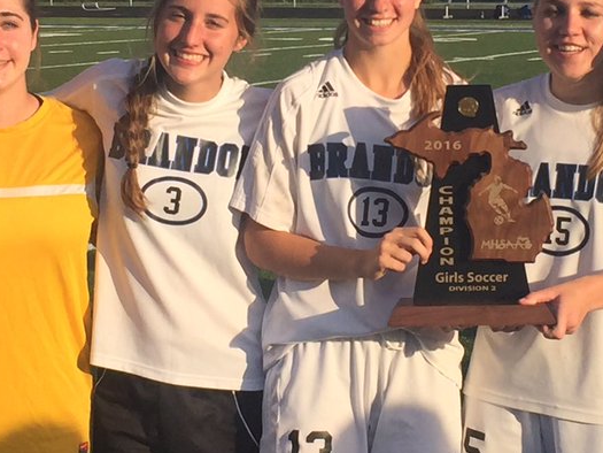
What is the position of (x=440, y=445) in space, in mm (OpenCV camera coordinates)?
(263, 411, 2573)

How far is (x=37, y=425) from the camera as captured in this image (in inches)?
104

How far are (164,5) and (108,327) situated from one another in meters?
0.66

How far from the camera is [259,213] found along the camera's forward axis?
262 centimetres

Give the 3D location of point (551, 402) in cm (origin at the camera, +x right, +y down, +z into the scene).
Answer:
(47, 33, 256)

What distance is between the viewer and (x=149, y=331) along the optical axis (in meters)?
2.72

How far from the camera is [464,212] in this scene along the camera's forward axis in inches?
98.0

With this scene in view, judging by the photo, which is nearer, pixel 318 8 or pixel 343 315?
pixel 343 315

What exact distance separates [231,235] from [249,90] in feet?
1.16

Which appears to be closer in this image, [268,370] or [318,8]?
[268,370]

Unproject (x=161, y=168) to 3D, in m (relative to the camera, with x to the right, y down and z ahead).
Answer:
(-0.28, -0.12, 2.73)

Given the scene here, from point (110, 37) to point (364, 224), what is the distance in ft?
86.6

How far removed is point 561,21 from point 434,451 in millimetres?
853

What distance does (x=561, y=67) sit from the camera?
102 inches

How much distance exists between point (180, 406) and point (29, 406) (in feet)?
0.96

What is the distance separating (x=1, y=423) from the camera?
2.62 m

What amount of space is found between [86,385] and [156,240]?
1.03ft

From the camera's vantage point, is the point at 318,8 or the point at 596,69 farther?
the point at 318,8

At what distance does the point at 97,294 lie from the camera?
9.20ft

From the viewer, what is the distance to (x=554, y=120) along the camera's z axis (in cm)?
261

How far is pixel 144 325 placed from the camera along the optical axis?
2.73 m
